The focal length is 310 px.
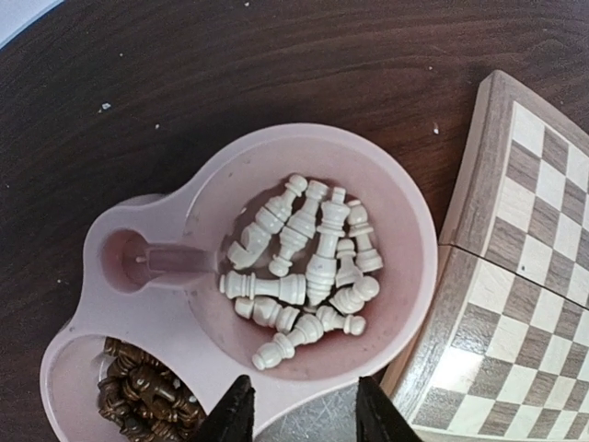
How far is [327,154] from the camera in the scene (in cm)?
15.9

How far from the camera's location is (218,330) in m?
0.15

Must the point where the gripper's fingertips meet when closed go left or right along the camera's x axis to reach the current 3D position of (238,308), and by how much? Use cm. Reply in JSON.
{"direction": "left", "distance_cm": 3.8}

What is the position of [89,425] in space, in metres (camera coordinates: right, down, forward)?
(-0.155, 0.143, 0.158)

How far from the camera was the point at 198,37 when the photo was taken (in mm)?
202

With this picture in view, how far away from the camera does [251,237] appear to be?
6.75 inches

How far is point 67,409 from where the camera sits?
147 mm

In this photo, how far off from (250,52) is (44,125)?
19.2 centimetres

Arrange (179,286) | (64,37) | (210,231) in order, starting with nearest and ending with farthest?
1. (179,286)
2. (210,231)
3. (64,37)

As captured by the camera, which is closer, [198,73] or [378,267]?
[378,267]

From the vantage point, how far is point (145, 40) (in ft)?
0.66

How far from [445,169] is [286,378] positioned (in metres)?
0.17

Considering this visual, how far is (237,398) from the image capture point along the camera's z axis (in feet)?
0.25

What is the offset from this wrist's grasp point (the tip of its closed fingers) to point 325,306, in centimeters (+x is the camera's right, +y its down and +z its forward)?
(1.2, -0.9, 8.1)

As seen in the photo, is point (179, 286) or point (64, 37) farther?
point (64, 37)

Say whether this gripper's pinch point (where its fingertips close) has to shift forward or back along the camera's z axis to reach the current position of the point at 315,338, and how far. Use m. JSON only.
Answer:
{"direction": "forward", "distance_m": 0.071}

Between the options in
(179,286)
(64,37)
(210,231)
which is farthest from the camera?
(64,37)

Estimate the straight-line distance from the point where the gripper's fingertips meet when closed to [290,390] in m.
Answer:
0.06

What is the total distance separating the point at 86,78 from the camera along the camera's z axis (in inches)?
7.82

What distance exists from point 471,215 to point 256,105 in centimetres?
15.9

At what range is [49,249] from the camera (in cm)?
19.2

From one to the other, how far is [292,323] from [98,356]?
13.5 centimetres

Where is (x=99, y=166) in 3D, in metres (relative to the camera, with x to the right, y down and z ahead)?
(-0.153, -0.048, 0.196)

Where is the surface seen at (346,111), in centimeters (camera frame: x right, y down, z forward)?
(3.0, -8.1, 20.1)

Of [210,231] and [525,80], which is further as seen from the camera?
[525,80]

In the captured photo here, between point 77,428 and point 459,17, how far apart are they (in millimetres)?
449

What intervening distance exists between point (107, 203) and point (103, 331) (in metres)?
0.10
